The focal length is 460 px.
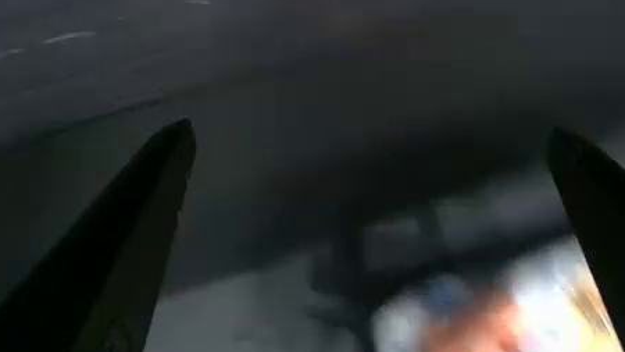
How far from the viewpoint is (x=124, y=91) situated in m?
0.381

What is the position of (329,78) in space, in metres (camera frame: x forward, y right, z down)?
(0.378, 0.015, -0.081)

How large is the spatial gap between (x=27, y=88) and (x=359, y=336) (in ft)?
1.006

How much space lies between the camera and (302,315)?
30.3 centimetres

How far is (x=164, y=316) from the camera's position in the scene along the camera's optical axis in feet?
1.040

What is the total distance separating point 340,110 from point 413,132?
0.060 meters

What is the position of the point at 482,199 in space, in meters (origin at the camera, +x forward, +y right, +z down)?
(0.323, 0.123, 0.017)

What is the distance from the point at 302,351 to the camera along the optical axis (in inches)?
11.53

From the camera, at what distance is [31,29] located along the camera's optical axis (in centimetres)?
31.3

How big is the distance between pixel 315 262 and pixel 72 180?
0.208 m

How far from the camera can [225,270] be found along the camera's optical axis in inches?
12.71

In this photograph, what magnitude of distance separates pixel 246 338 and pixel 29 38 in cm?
25.1

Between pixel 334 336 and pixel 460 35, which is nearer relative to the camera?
pixel 334 336

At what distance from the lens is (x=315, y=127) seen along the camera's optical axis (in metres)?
0.361

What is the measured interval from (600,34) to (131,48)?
0.370 m

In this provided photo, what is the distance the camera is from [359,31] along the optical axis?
0.375 metres

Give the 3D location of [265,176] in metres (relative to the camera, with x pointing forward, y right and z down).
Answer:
(0.349, -0.035, 0.000)

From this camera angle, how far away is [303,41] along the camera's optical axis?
372 millimetres

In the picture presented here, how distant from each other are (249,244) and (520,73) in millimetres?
248
